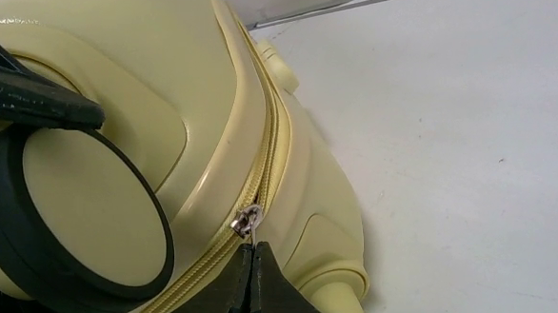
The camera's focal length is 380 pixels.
How far is the metal zip slider near (245, 220) from where the fingertips are? Give it in centimeters.
=> I'd put it at 1.3cm.
